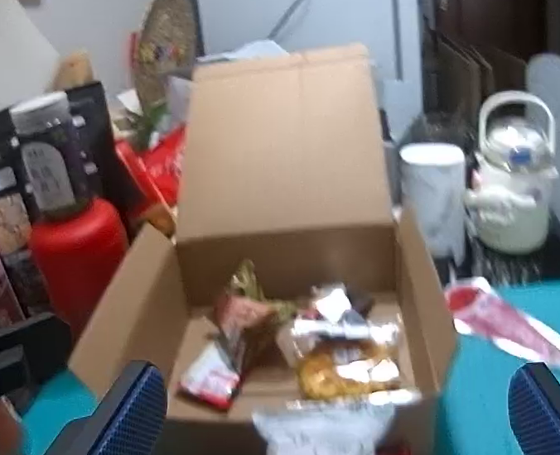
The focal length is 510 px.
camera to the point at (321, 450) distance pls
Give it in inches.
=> about 10.7 inches
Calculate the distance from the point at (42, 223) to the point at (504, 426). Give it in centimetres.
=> about 46.1 centimetres
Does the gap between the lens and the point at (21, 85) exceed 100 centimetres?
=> no
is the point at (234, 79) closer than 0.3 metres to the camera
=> no
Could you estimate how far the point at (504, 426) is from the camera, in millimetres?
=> about 362 millimetres
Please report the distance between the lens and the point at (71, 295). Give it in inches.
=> about 18.5 inches
